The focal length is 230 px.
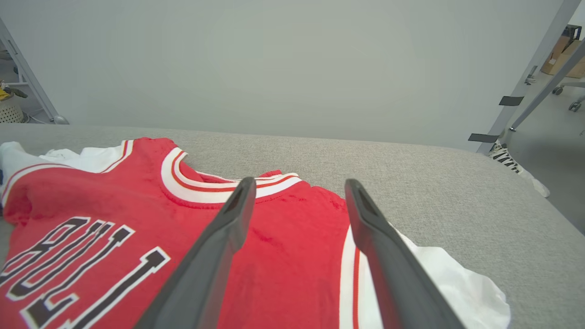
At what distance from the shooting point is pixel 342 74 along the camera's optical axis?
0.468 metres

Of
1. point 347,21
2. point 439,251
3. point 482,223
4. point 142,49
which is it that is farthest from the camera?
point 142,49

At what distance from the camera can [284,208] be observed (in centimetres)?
19.8

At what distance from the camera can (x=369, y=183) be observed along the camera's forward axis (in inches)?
10.15

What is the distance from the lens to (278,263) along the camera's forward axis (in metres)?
0.161

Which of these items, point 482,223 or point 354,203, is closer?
point 354,203

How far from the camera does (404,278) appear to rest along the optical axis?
6.2 centimetres

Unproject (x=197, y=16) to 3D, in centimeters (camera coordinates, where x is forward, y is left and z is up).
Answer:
(43.5, 18.7, 29.0)

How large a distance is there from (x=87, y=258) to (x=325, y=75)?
0.463 meters

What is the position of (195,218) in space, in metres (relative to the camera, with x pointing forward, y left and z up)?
(0.175, 0.076, -0.043)

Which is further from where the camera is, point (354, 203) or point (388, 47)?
point (388, 47)

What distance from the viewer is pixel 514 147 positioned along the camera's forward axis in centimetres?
106.4

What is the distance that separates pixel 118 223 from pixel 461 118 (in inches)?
24.36

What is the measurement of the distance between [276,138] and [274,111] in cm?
21.4

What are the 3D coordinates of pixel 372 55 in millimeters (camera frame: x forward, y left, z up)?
(437, -159, 213)

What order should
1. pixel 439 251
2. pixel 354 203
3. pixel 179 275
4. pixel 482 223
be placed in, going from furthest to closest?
1. pixel 482 223
2. pixel 439 251
3. pixel 354 203
4. pixel 179 275

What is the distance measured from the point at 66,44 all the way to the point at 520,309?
0.884 metres

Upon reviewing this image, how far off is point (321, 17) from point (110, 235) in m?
0.448

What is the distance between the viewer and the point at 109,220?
157mm

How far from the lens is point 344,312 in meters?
0.142

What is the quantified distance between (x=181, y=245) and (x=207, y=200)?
0.169ft

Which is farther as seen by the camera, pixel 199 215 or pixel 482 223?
pixel 482 223

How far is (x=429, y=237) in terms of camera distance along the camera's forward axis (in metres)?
0.200
